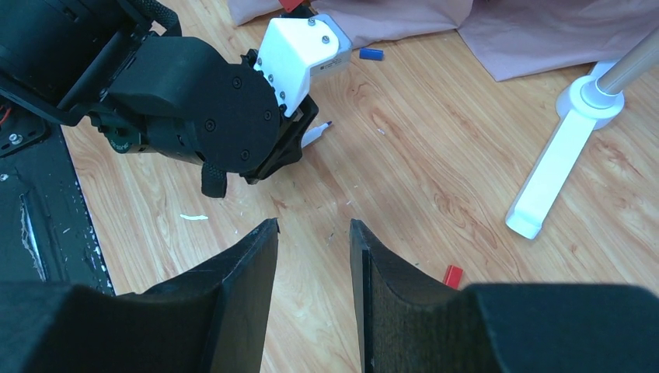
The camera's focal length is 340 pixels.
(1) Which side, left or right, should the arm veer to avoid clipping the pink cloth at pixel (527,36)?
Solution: left
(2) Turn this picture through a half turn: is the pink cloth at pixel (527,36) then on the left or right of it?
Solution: left
